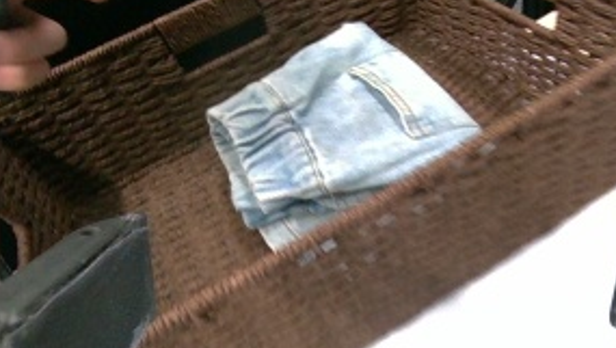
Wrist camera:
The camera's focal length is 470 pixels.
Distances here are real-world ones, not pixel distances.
The straight-line distance between the spot at (x=282, y=24) and the spot at (x=545, y=48) is 0.210 m.
The depth of the spot at (x=325, y=182) is 0.279 m.
Measured point to point, the spot at (x=325, y=182) and the spot at (x=519, y=37) are 0.190 m apart.
